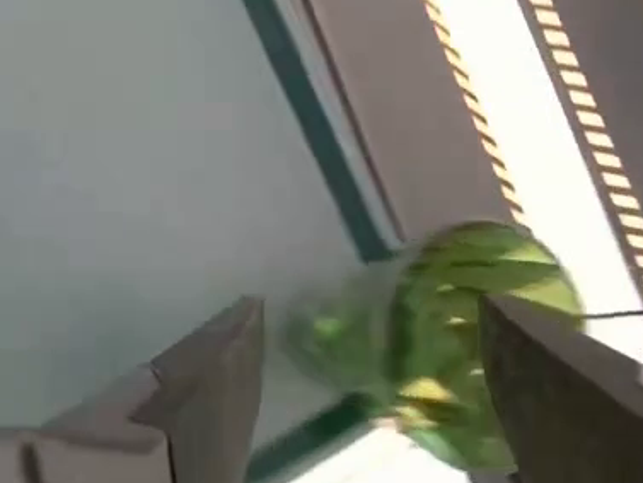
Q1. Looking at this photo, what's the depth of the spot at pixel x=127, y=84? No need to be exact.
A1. ~311 millimeters

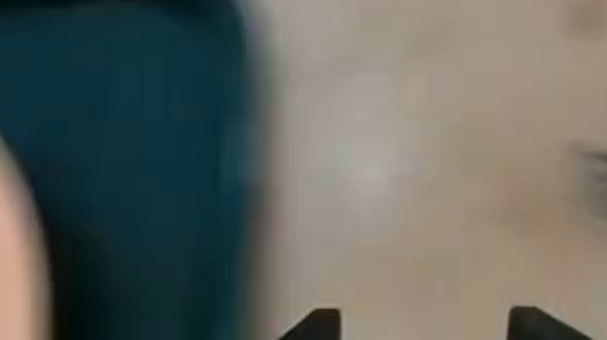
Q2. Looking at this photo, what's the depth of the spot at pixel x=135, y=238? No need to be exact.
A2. ~244 millimeters

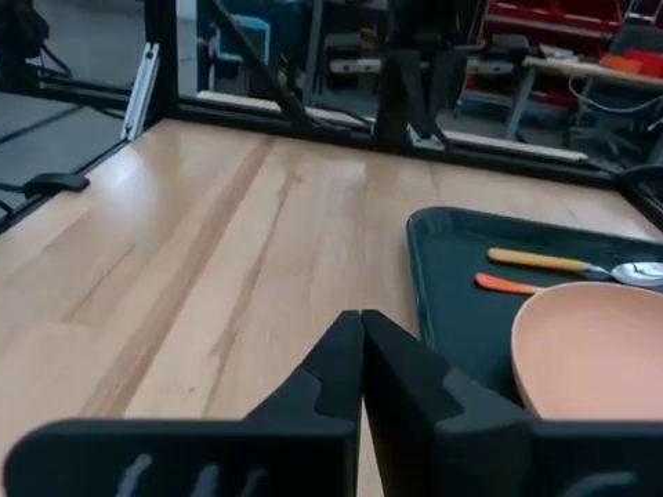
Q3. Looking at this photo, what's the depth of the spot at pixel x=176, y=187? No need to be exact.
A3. ~489 millimeters

